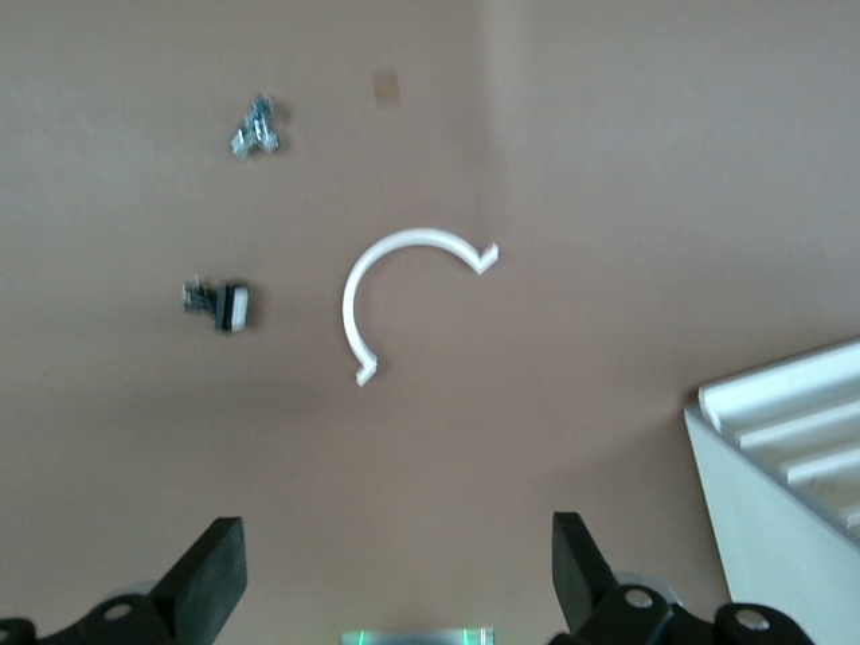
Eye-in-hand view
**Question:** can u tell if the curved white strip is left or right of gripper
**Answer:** right

